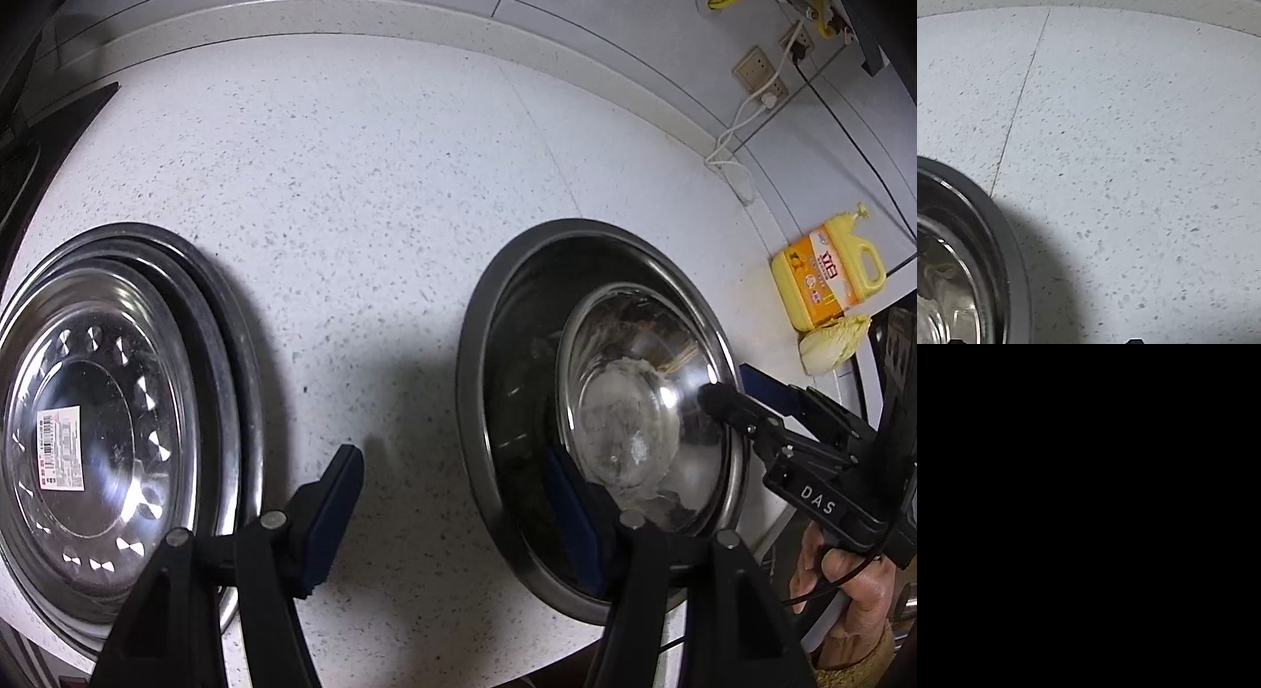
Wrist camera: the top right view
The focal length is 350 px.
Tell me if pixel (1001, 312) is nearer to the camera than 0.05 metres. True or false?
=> false
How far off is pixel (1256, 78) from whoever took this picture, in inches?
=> 13.6 inches
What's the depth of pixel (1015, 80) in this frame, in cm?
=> 30.4 centimetres
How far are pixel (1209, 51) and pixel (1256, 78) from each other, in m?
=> 0.062 metres
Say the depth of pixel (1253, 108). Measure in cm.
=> 30.3 centimetres
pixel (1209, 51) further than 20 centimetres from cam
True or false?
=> true
